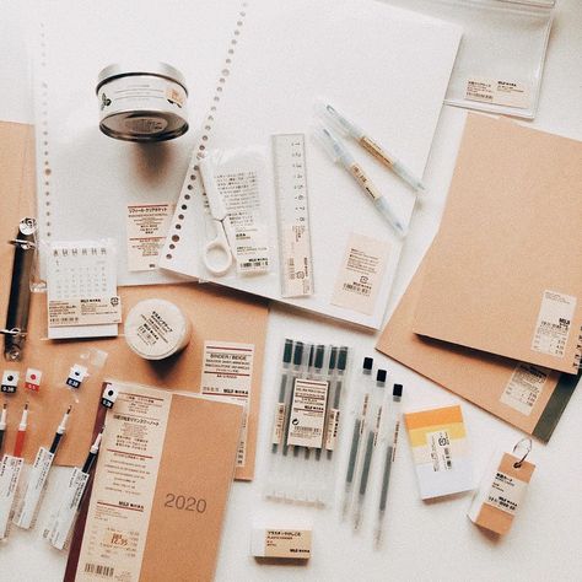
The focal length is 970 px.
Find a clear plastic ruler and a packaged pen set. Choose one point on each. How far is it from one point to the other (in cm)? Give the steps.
Clear plastic ruler: at (292, 215), depth ≈ 91.1 cm
Packaged pen set: at (307, 422), depth ≈ 89.8 cm
Difference across the image ≈ 19.3 cm
Depth difference = 91.1 − 89.8 = 1.3 cm
Distance = √(difference across the image² + depth difference²) = √(19.3² + 1.3²) = 19.3 cm
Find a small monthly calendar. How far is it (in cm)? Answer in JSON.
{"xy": [82, 290], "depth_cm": 90.8}
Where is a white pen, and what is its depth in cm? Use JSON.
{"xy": [359, 176], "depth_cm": 90.9}
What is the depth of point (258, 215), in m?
0.91
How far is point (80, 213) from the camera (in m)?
0.91
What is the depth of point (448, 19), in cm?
93.0
